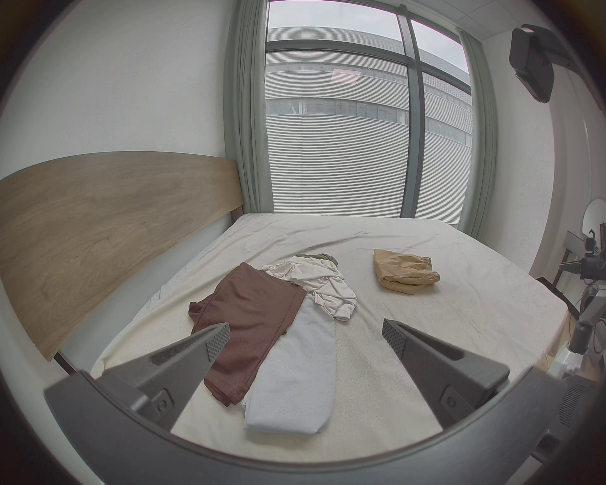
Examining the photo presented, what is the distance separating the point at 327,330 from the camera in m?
0.371

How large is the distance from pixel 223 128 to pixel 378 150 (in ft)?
4.486

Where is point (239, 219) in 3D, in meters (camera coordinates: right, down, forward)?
(-0.483, -0.173, 1.205)

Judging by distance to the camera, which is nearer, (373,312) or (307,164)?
(373,312)

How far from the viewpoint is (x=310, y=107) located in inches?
46.21

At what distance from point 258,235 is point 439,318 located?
2.938 feet

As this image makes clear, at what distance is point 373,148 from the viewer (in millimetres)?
1302

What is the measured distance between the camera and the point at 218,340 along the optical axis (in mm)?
78

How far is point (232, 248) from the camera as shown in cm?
76.4

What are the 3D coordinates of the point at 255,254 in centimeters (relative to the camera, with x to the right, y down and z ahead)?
(-20.7, 5.4, 71.3)

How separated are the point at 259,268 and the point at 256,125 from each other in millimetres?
1126

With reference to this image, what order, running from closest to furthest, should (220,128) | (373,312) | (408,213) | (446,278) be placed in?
(373,312) → (446,278) → (220,128) → (408,213)

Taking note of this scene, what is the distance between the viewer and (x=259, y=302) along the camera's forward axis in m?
0.390

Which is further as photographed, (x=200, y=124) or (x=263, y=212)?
(x=263, y=212)

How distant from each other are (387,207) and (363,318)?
4.628 feet

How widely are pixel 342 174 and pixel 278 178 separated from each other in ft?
1.913

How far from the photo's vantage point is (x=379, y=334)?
358 mm

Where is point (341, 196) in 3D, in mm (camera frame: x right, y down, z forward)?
(365, -431, 1471)

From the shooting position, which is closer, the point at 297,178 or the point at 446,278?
the point at 446,278

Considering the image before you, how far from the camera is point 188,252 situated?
69.7 centimetres

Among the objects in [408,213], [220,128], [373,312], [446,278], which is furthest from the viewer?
[408,213]

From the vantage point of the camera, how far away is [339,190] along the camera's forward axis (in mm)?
1453

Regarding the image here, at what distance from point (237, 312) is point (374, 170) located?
156.9 cm
